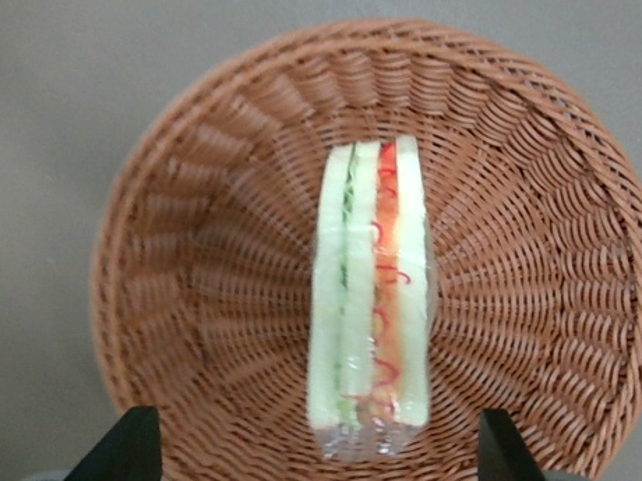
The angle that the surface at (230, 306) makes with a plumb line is 86°.
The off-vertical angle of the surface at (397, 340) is 56°.
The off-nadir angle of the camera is 10°.
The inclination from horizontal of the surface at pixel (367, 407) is 15°.
